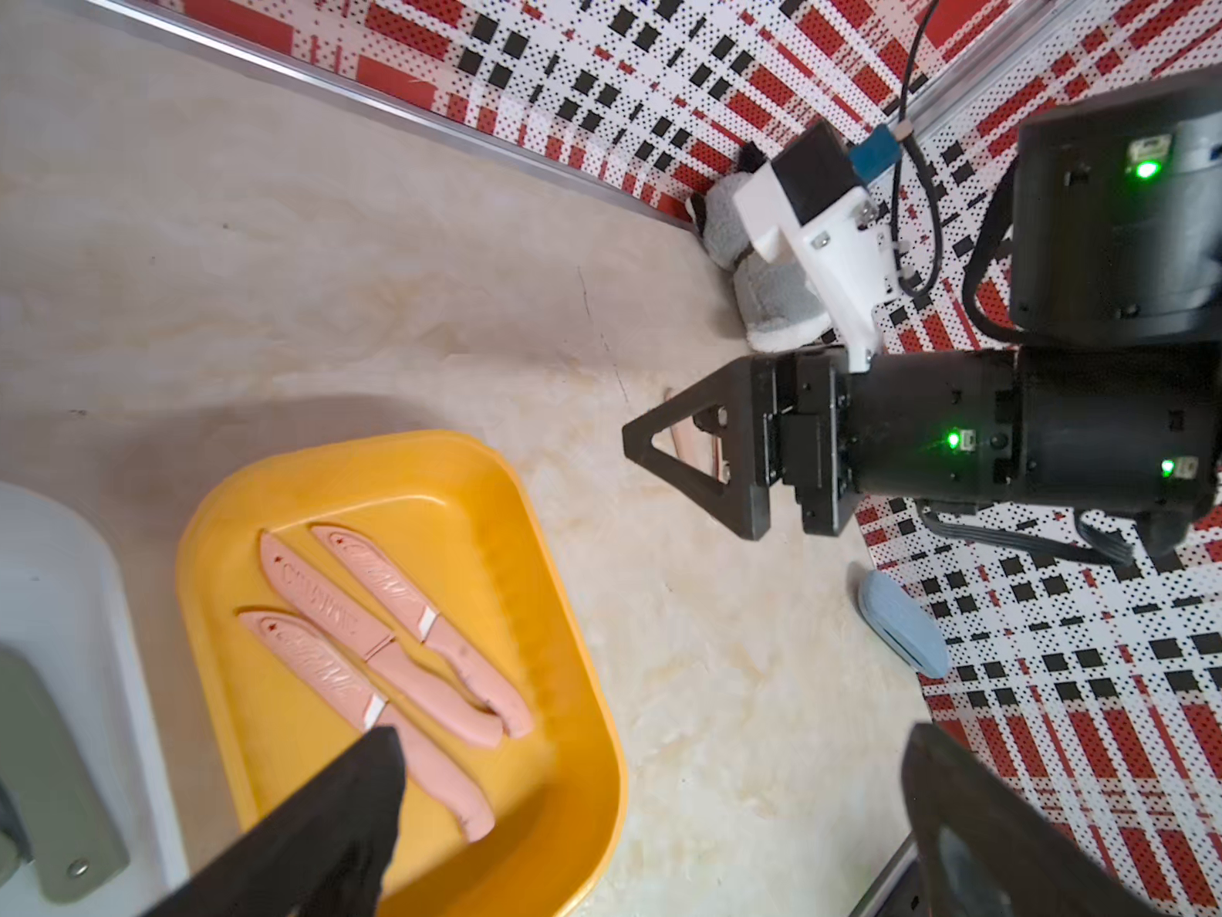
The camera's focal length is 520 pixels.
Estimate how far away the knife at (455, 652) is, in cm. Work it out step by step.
Real size ≈ 16.9 cm
Edge pixels: (330, 525), (530, 729)
Size in pixels = √((530 − 330)² + (729 − 525)²) = 286 px
Depth = focal length × real size ÷ size in pixels = 520 × 16.9 ÷ 286 = 30.7 cm
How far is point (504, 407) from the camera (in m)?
0.411
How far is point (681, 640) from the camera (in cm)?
43.8
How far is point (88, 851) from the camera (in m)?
0.203
